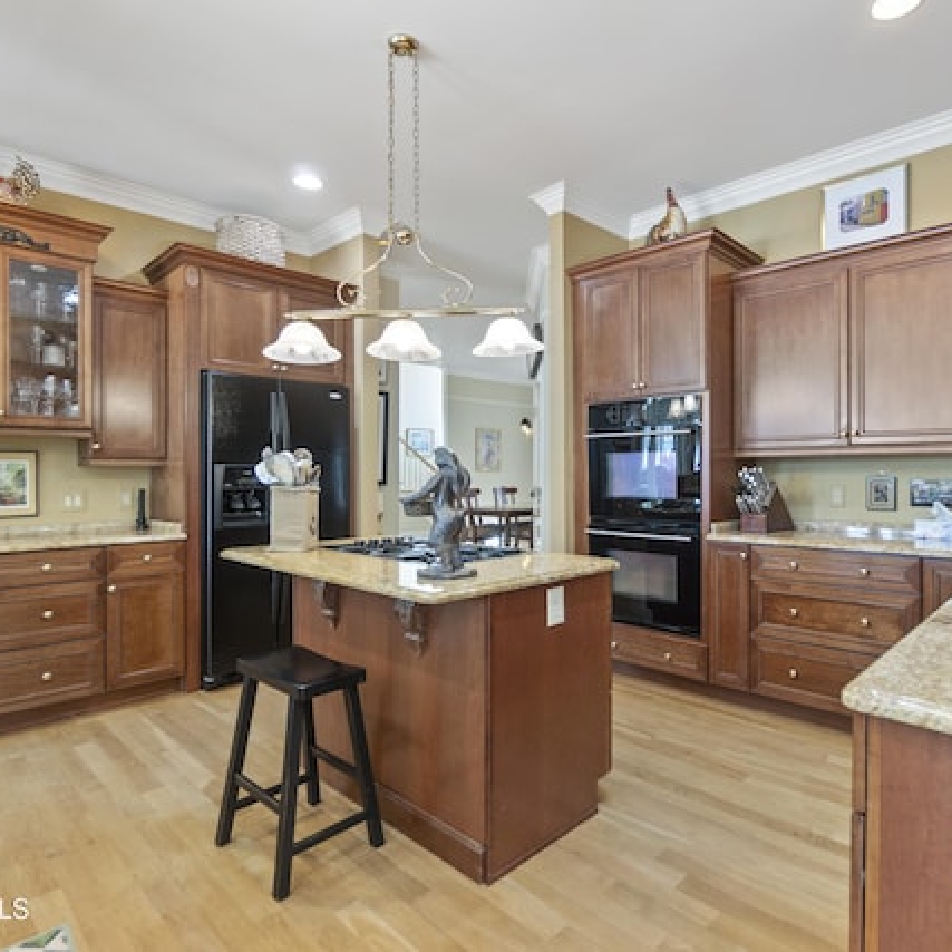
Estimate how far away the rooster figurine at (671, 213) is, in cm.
367.4
